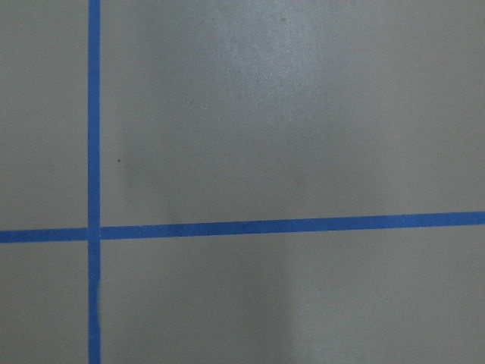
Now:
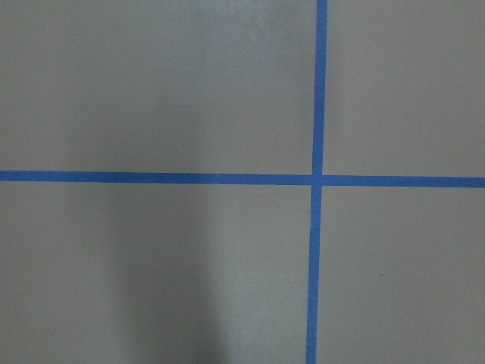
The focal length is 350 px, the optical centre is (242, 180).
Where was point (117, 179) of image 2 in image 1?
[360, 225]
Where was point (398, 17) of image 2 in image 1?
out of view
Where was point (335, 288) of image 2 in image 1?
out of view
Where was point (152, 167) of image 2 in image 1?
[402, 207]
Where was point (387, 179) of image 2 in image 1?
out of view
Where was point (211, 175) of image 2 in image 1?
[475, 214]
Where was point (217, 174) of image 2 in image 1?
[484, 211]
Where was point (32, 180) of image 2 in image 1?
[257, 232]
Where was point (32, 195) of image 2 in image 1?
[257, 250]
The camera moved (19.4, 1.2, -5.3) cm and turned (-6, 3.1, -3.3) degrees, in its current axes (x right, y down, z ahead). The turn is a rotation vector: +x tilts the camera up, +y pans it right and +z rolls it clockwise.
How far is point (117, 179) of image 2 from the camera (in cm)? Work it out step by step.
Match in image 1: (360, 225)
Lens distortion: small
With the camera's turn undone = (360, 225) rotated by (6, -3.1, 3.3) degrees = (337, 194)
Parallax in x = 337 - 117 = 220 px
Pixels from centre = 337 - 242 = 95 px
Depth = (focal length × move right - pixels from centre × move ahead) / parallax = (350 × 19.4 - 95 × (-5.3)) / 220 = (6790 - (-503.5)) / 220 = 7293.5 / 220 = 33.2 cm
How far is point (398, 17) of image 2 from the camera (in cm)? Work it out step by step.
Match in image 1: out of view, so can't triangulate
Estimated depth ≈ 32.8 cm
